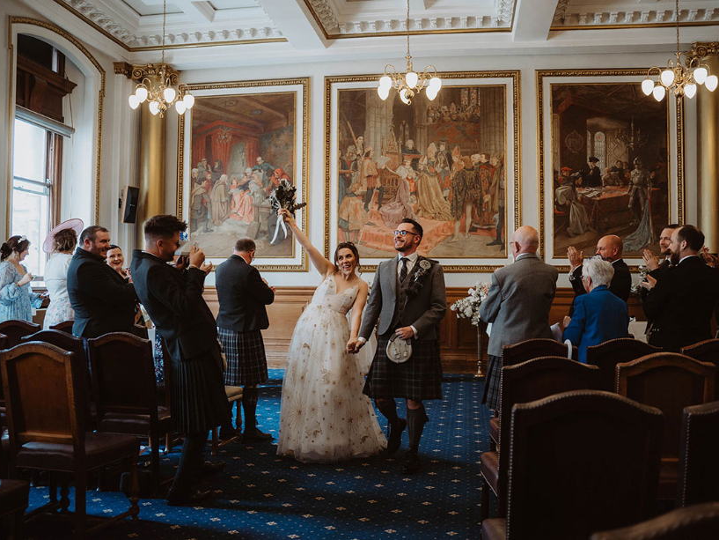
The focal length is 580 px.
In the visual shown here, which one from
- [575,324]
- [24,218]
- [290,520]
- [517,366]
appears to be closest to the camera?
[517,366]

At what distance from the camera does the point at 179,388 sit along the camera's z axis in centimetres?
353

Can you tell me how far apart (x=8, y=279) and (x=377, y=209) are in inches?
203

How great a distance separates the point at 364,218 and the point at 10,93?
16.7 ft

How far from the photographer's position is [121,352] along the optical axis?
11.9 ft

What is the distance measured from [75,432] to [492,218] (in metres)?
7.34

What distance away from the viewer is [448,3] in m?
8.71

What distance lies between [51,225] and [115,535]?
7020 mm

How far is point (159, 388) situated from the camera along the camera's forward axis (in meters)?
4.46

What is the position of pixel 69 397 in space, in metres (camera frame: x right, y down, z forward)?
(-1.41, 0.62, 2.89)

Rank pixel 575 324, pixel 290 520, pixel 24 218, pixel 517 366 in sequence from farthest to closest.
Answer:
pixel 24 218 > pixel 575 324 > pixel 290 520 > pixel 517 366

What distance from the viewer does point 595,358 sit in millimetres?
3329

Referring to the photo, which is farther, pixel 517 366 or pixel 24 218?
pixel 24 218

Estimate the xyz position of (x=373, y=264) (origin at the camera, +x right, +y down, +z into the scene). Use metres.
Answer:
(0.23, -0.08, 9.35)

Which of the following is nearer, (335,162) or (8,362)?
(8,362)

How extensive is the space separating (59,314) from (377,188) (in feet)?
16.6

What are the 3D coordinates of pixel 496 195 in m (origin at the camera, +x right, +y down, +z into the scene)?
(2.17, -1.18, 9.17)

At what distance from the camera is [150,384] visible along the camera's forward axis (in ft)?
11.8

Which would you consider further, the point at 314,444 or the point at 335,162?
the point at 335,162

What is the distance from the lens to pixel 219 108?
9951 mm

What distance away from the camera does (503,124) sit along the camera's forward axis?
9216mm

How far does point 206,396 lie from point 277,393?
393 centimetres

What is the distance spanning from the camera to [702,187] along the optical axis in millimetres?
8613
